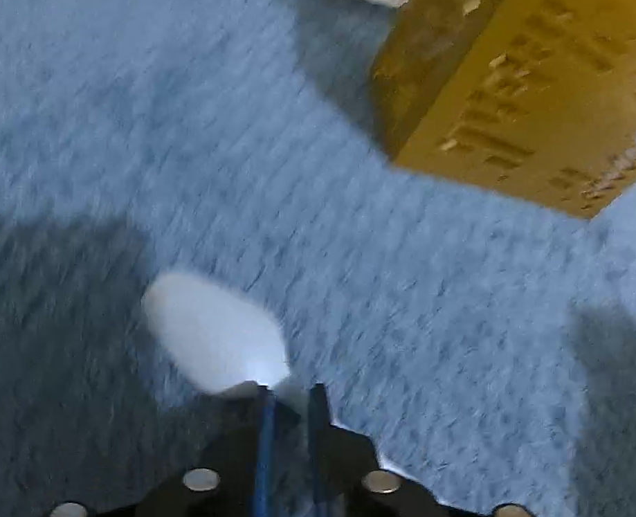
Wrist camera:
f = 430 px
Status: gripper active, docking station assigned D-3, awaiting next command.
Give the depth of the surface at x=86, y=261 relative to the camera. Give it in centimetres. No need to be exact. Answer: 13
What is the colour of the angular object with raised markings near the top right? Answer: Golden yellow
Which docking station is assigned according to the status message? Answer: D-3
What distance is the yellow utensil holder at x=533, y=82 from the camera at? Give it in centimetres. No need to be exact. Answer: 15
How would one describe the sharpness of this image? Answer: The image is somewhat soft and blurred.
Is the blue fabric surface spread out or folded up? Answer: Spread out
